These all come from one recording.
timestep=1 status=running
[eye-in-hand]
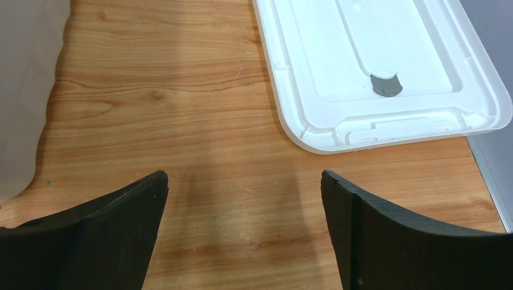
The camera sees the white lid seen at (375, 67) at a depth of 23.7 cm.
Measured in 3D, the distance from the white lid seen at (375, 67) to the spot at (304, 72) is 7.2 cm.
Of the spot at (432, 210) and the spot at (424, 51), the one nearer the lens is the spot at (432, 210).
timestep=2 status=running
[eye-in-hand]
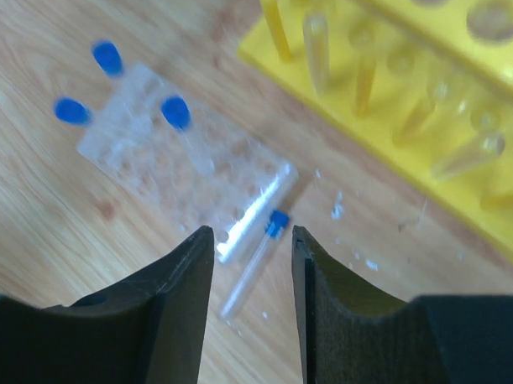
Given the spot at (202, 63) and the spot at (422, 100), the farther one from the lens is the spot at (202, 63).
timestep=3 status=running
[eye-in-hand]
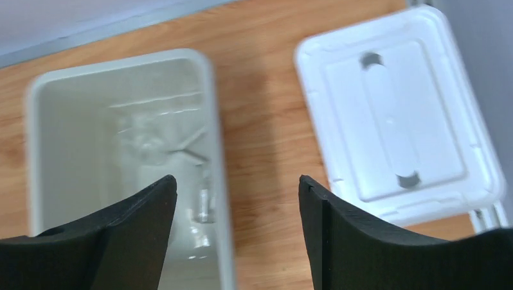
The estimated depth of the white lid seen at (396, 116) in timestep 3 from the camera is 40.3 cm.
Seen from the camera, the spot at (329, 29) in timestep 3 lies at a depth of 42.6 cm.
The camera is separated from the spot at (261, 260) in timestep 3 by 40.4 cm.
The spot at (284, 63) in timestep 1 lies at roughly 21.6 cm from the camera.
